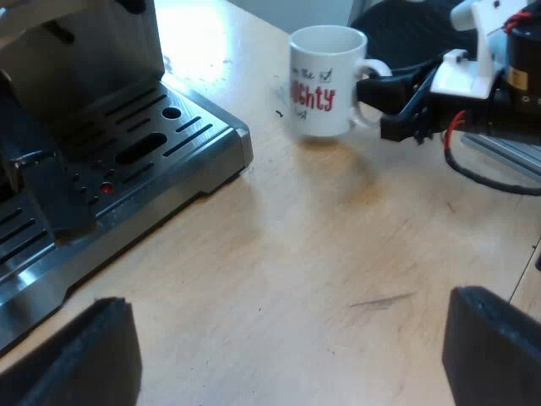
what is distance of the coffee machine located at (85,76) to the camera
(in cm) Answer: 47 cm
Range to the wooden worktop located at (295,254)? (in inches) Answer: 19 in
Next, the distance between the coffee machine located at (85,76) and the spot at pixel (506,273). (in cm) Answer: 44 cm
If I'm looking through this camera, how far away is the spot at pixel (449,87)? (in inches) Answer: 17 in
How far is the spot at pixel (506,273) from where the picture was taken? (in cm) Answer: 51 cm
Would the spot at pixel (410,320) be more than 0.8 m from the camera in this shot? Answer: no
